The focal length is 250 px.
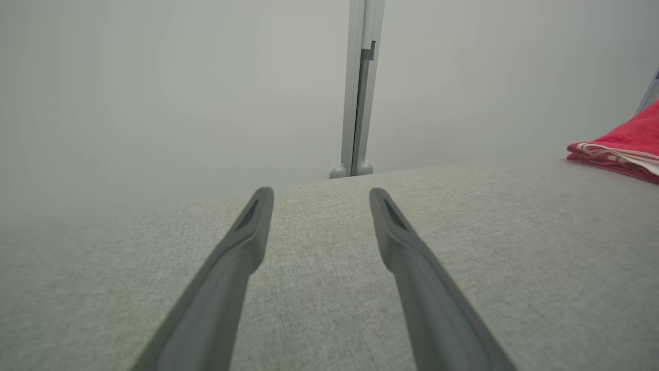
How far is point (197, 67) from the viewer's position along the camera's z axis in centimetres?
41.3

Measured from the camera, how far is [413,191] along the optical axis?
24.5 cm

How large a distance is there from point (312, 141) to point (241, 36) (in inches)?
9.02

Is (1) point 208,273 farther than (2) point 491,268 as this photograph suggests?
No

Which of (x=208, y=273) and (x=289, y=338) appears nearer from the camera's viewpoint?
(x=208, y=273)

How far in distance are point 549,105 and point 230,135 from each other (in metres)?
0.853

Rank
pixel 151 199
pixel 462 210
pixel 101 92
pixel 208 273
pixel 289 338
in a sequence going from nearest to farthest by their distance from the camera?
1. pixel 208 273
2. pixel 289 338
3. pixel 462 210
4. pixel 101 92
5. pixel 151 199

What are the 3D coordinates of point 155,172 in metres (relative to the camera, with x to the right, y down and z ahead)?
(-0.326, -0.012, 0.464)

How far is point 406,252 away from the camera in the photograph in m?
0.074

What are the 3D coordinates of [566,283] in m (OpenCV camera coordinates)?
(0.138, 0.060, 0.139)

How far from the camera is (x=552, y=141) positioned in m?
0.760

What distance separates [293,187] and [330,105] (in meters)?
0.306

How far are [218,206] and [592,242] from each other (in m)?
0.293

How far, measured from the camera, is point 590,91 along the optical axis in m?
0.707

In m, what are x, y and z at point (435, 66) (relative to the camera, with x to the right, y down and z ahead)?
(0.234, -0.247, 0.544)

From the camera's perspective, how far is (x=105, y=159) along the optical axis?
1.410ft

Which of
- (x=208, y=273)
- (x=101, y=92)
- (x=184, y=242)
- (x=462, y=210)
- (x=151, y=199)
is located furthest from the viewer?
(x=151, y=199)

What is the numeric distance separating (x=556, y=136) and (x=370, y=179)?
2.728ft

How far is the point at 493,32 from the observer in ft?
1.781

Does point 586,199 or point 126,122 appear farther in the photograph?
point 126,122

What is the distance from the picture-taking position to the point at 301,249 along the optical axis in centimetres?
16.4

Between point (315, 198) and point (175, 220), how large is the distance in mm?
117

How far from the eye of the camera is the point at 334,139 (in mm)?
549
